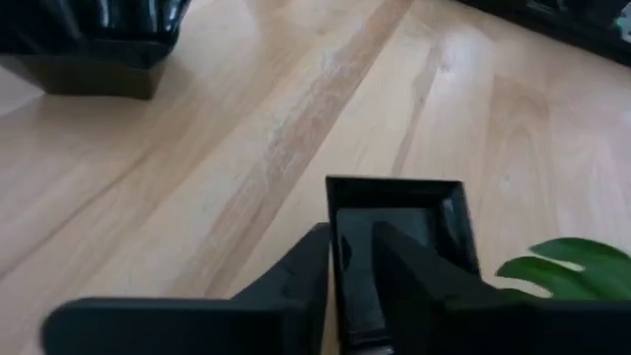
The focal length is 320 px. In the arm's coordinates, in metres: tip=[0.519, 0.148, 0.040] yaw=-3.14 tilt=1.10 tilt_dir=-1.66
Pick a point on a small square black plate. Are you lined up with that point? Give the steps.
Small square black plate: pixel (400, 205)
Spot straight below the gripper: (343, 243)
Gap right in the picture ~ 0.023 m
Gap up in the picture ~ 0.016 m
Picture right, in the arm's axes = (cos(yaw), sin(yaw)) = (cos(-3.14), sin(-3.14)) = (-1.000, -0.002)
Picture up, in the arm's axes = (-sin(yaw), cos(yaw)) = (0.002, -1.000)
Move = gap right * picture right + gap up * picture up = 0.023 * (-1.000, -0.002) + 0.016 * (0.002, -1.000) = (-0.023, -0.016) m
Goal = tip + move = (0.519, 0.148) + (-0.023, -0.016) = (0.496, 0.132) m
Distance to move = sqrt((-0.023)**2 + (-0.016)**2) = 0.028 m
Lined up (within 0.02 m)? 0.028 >= 0.02, so no
